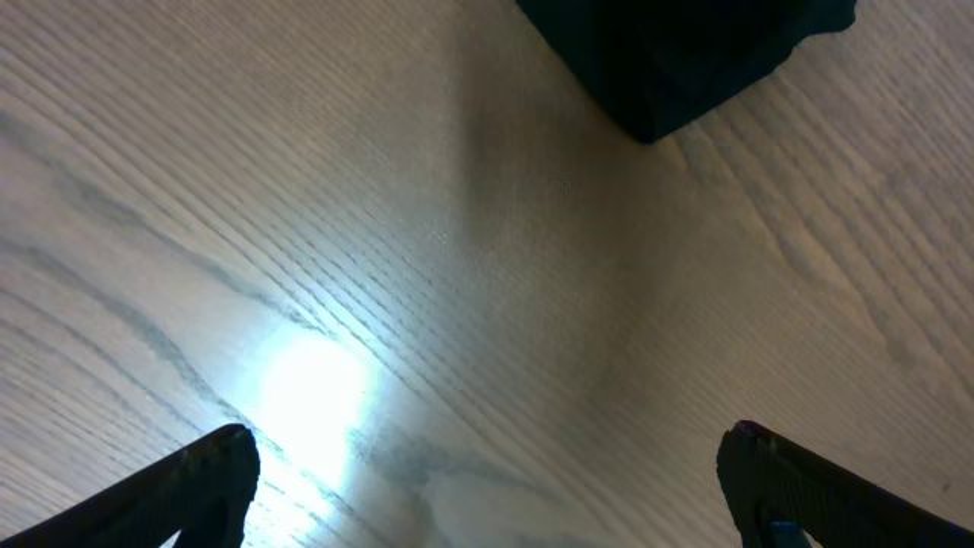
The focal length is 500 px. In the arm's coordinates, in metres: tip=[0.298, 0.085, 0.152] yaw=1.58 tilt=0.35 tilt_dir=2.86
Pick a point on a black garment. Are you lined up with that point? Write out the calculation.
Black garment: pixel (664, 55)
Spot straight below the gripper: (456, 303)
Offset right in the picture ≈ 0.098 m
Offset up in the picture ≈ 0.121 m
Picture right, in the arm's axes = (cos(yaw), sin(yaw)) = (cos(1.58), sin(1.58)) = (-0.009, 1.000)
Picture up, in the arm's axes = (-sin(yaw), cos(yaw)) = (-1.000, -0.009)
Move = offset right × picture right + offset up × picture up = 0.098 × (-0.009, 1.000) + 0.121 × (-1.000, -0.009) = (-0.122, 0.097) m
Goal = tip + move = (0.298, 0.085) + (-0.122, 0.097) = (0.176, 0.182) m
Length of the move = √((-0.122)² + 0.097²) = 0.156 m
Lined up (within 0.02 m)? 0.156 ≥ 0.02, so no
